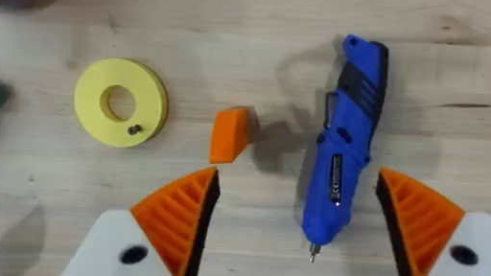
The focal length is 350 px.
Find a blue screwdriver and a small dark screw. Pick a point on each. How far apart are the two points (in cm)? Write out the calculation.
Blue screwdriver: at (354, 103), depth ≈ 32.3 cm
Small dark screw: at (134, 129), depth ≈ 35.2 cm
Offset in the image plane ≈ 21.6 cm
Depth offset = 35.2 - 32.3 = 2.9 cm
Total distance = sqrt(offset in the image plane^2 + depth offset^2) = sqrt(21.6^2 + 2.9^2) = 21.8 cm
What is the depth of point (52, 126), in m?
0.375
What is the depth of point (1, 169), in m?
0.386
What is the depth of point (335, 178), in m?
0.331
